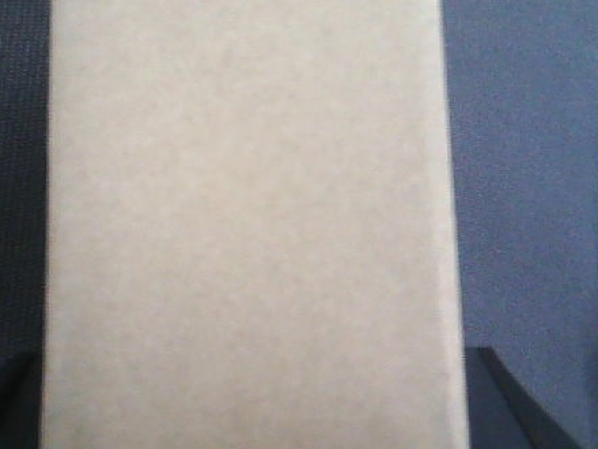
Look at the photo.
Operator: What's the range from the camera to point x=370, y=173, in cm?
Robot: 7.8
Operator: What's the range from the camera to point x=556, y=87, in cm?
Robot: 34.7
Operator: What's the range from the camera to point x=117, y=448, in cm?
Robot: 7.3
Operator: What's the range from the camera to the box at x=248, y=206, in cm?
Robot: 7.8
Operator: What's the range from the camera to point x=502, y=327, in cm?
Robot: 29.2
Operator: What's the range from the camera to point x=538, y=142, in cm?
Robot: 33.0
